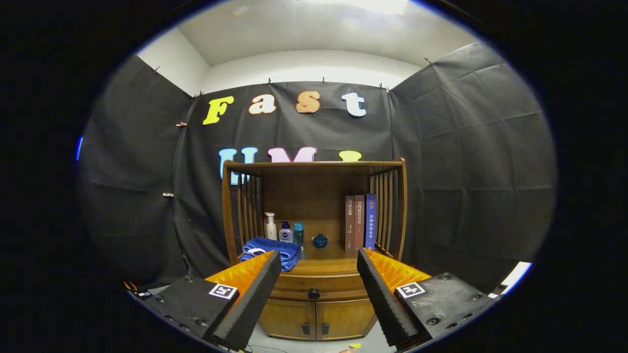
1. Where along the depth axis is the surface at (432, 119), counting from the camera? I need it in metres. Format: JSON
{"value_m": 0.851}
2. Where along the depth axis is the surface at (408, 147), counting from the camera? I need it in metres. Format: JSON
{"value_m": 1.063}
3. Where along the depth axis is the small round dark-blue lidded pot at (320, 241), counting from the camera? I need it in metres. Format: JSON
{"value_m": 0.641}
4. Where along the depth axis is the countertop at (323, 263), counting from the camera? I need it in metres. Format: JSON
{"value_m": 0.506}
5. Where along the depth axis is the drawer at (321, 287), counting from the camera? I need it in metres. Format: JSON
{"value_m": 0.413}
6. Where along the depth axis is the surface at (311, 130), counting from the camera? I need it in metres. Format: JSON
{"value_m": 1.214}
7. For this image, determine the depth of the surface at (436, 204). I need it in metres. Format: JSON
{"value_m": 0.779}
